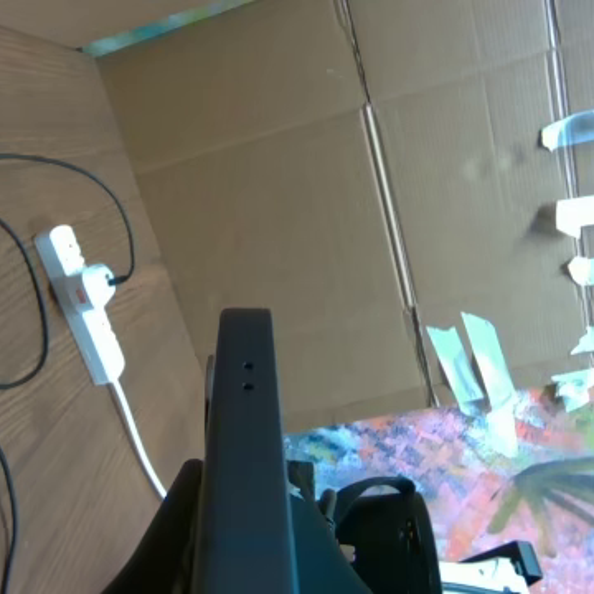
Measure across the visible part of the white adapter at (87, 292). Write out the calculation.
True size ≈ 20.3 cm
Edge pixels: (60, 227), (121, 373)
Size in pixels = √((121 - 60)² + (373 - 227)²) = 158 px
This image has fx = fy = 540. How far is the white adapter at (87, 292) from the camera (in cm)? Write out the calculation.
Distance = focal length · true size / size in pixels = 540 · 20.3 / 158 = 69.4 cm
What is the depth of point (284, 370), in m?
1.087
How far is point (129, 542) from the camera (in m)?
0.683
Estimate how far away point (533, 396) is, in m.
1.040
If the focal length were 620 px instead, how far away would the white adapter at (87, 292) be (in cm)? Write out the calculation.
Distance = focal length · true size / size in pixels = 620 · 20.3 / 158 = 79.7 cm
